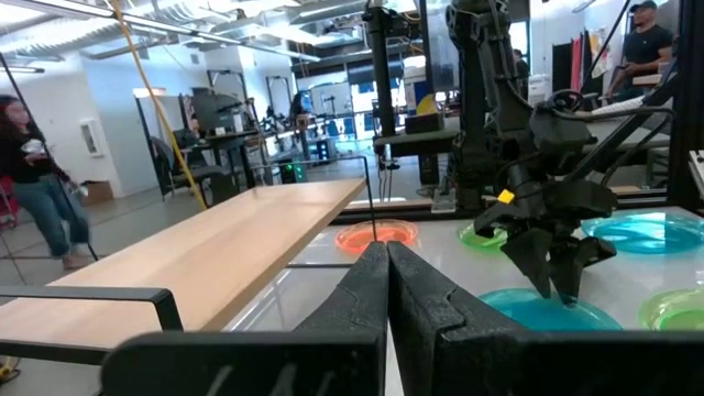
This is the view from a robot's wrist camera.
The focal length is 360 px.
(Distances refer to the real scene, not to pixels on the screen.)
Operator: how far away is the point at (548,154) from the point at (325,63)
Robot: 493.2 cm
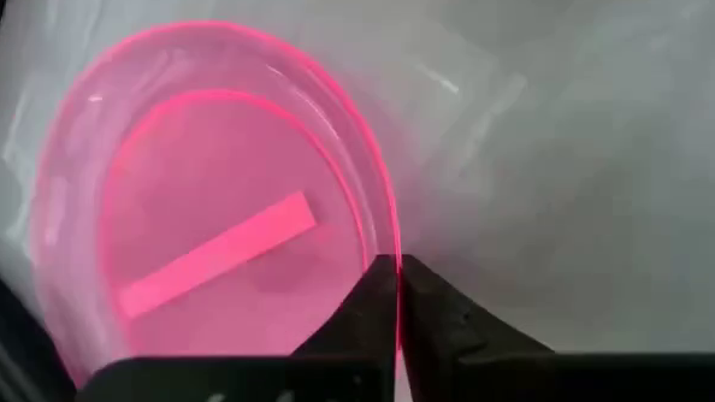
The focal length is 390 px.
Operator: how far away is the point at (230,102) from the point at (222,266)
Robot: 5.7 cm
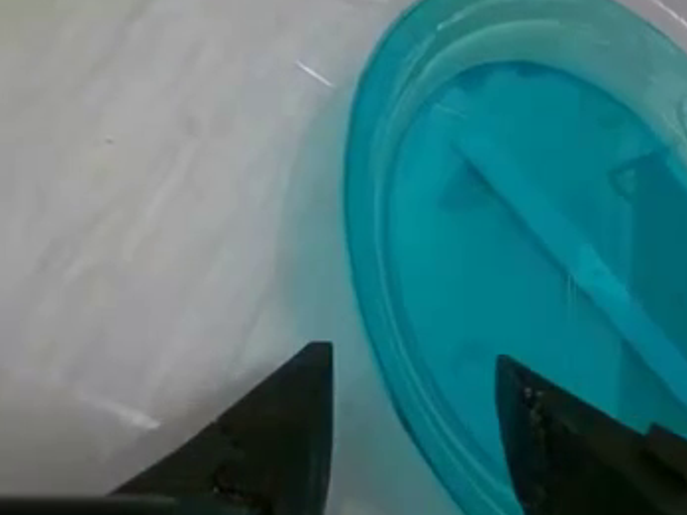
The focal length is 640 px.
Operator: how far away is the point at (133,24) from the blue plate @ (600,282)
Robot: 11.8 cm
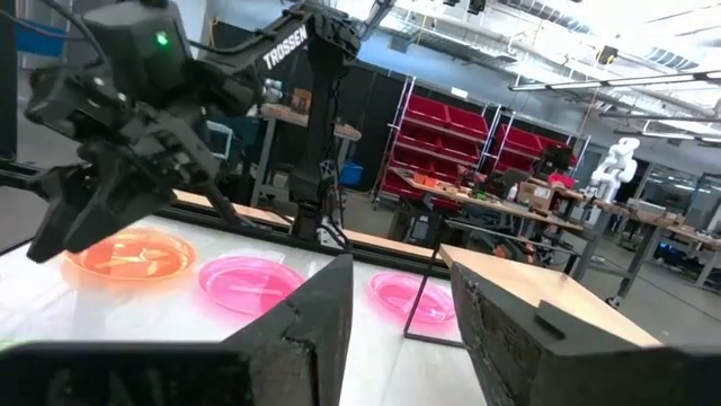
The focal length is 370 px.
Operator: how far away is the point at (349,218) from the orange plate @ (136,258)
Robot: 316.0 cm
